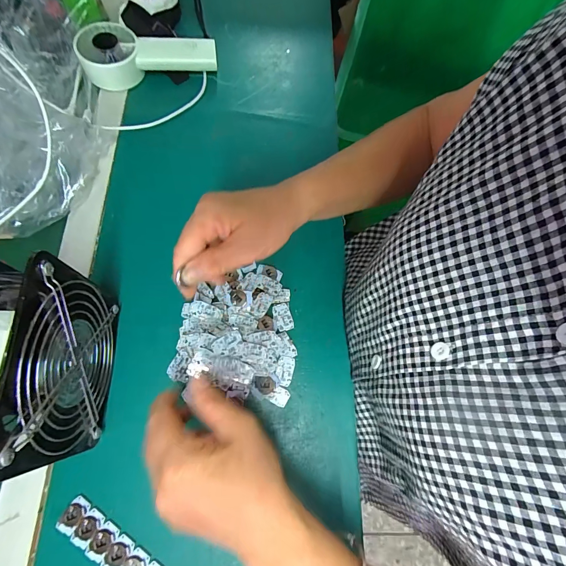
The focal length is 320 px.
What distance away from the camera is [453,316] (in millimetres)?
220

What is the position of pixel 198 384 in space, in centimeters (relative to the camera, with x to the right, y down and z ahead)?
(-6.6, 7.9, 25.0)

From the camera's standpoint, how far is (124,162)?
42.5 cm

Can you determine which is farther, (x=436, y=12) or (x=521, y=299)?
(x=436, y=12)

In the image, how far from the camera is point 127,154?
16.70 inches

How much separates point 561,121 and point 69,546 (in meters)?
0.490

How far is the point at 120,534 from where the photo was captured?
0.970 ft

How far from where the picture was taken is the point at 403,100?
1023mm

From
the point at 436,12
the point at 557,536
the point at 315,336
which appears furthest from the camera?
the point at 436,12

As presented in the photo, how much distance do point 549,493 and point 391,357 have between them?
0.399 ft

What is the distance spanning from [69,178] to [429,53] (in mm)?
1011

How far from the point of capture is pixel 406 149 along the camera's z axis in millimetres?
321

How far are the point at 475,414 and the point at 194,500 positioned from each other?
0.178m

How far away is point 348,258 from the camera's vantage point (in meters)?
0.403

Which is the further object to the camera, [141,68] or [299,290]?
[141,68]

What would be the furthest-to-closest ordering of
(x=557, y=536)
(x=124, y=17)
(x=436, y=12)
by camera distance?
(x=436, y=12)
(x=124, y=17)
(x=557, y=536)

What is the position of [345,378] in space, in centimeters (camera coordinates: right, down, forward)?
(6.8, 10.4, 35.0)

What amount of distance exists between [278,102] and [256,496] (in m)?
0.474

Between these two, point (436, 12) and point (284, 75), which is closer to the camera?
point (284, 75)

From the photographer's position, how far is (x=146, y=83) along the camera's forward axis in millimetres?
454

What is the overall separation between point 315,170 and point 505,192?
0.155m

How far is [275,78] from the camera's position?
1.595 feet

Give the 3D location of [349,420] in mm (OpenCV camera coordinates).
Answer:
(69, 143, 334)
